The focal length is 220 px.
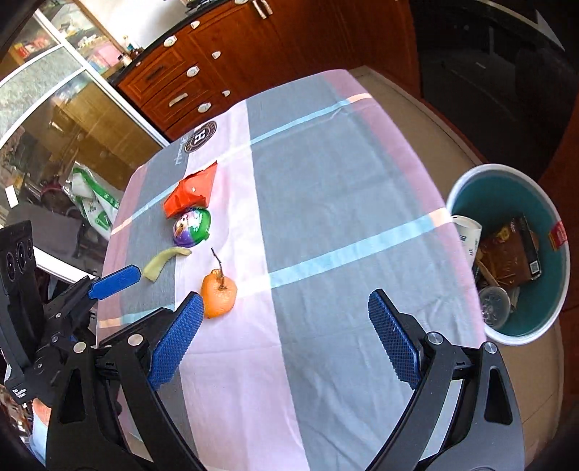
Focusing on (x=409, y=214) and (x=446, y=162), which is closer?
(x=409, y=214)

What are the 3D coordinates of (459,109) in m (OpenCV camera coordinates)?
(0.600, -0.430, 0.504)

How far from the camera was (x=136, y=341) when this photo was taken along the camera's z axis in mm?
63

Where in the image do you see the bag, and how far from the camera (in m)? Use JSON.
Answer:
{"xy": [192, 193], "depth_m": 0.257}

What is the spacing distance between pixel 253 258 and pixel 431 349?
0.183 meters

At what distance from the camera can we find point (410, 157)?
0.650ft

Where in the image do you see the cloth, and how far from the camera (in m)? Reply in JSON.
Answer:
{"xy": [344, 174], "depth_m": 0.221}

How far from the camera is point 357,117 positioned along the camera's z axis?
250mm

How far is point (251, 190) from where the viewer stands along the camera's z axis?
0.263 m

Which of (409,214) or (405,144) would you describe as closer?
(409,214)

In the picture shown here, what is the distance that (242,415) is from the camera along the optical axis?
0.501 feet

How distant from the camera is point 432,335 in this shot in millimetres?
67

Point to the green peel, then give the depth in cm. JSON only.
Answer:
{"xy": [162, 262], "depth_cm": 26.6}

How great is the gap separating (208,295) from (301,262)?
0.094m

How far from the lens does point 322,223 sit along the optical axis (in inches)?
8.17

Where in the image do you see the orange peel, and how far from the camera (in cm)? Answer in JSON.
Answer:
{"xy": [219, 294], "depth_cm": 19.6}

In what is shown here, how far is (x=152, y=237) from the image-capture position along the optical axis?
31.5cm

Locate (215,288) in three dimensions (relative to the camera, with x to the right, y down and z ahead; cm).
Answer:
(-6.7, 5.2, 19.9)

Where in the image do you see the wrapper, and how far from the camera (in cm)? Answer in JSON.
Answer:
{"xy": [192, 228], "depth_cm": 25.4}

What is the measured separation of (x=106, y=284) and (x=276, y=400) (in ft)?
0.603

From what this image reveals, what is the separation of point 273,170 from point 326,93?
6.59 inches

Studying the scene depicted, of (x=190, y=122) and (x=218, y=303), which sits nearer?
(x=218, y=303)
